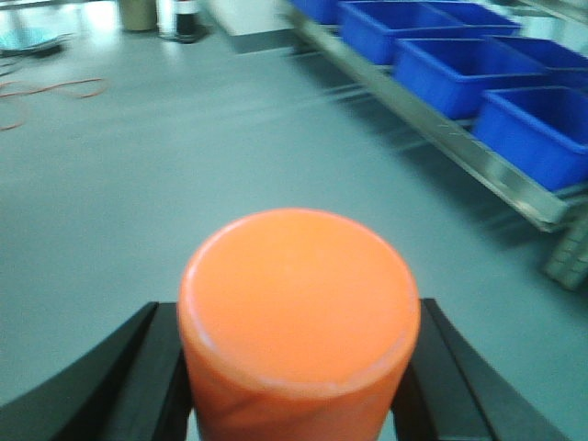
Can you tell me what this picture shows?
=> A rounded orange object is held between dark gripper fingers above a smooth grey-green surface, with blue bins along a metal rail in the background.
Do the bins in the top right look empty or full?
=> They look empty
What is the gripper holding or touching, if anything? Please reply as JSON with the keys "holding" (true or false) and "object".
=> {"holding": true, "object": "rounded orange object"}
which one closer to camera, the spot at x=84, y=329 or the orange cylinder seen at x=299, y=302?
=> The orange cylinder seen at x=299, y=302 is closer.
How far apart, point to point, are the spot at x=279, y=368 and the orange cylinder seen at x=299, y=302?
=> ~1.4 cm
